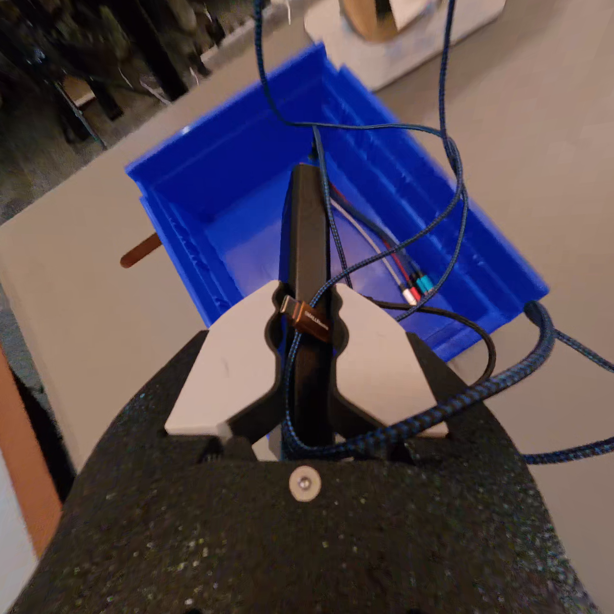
i need the depth for pixel (269, 18)
(A) 243 cm
(B) 128 cm
Answer:
(B)
Depth reading at pixel (410, 320)?
(A) 13 cm
(B) 7 cm
(C) 56 cm
(D) 27 cm
Answer:
(D)
Which object, pixel (543, 239) or pixel (130, 65), has more distance to the camera?
(A) pixel (543, 239)
(B) pixel (130, 65)
Answer:
(B)
Give me the depth of pixel (322, 297).
(A) 29 cm
(B) 13 cm
Answer:
(B)
How far back from the lens is pixel (193, 359)?
(A) 5 cm
(B) 13 cm
(C) 21 cm
(D) 8 cm
Answer:
(D)
Check whether the distance from the camera to pixel (474, 16) is below 18 cm.
(A) Yes
(B) No
Answer:
(B)
